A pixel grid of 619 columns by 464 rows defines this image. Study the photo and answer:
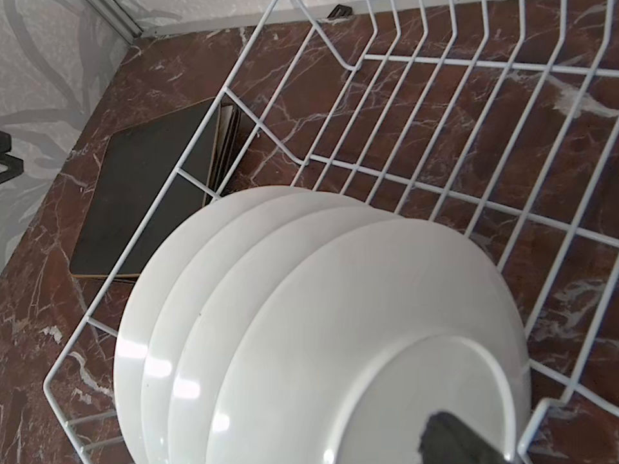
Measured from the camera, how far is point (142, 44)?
713mm

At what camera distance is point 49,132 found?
70.4 centimetres

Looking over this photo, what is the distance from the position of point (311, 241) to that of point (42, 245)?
576mm

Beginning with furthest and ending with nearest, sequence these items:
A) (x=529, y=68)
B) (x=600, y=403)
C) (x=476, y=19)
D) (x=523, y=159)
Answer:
(x=476, y=19), (x=529, y=68), (x=523, y=159), (x=600, y=403)

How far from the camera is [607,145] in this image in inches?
13.74

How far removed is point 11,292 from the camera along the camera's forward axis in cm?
60.0

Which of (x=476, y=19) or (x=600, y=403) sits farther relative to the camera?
(x=476, y=19)

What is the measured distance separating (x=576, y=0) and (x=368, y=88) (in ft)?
0.553

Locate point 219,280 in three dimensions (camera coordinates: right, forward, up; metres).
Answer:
(-0.045, 0.209, -0.022)

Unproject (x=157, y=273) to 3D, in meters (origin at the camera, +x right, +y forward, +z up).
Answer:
(-0.085, 0.232, -0.023)

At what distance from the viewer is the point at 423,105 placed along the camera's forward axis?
1.387ft

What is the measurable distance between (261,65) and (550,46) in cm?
29.6

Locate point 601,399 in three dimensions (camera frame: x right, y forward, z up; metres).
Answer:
(0.141, 0.274, -0.077)

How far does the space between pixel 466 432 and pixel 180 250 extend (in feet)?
0.569

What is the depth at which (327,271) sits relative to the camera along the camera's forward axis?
0.648 ft

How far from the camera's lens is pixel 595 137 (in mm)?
356

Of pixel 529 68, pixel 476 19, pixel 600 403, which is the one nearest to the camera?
pixel 600 403

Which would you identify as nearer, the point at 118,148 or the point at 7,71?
the point at 118,148

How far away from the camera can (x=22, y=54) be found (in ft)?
2.075

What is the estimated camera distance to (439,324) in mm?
210

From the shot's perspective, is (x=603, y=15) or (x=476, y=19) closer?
(x=603, y=15)

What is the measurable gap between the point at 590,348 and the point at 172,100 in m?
0.524

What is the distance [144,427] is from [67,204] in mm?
521
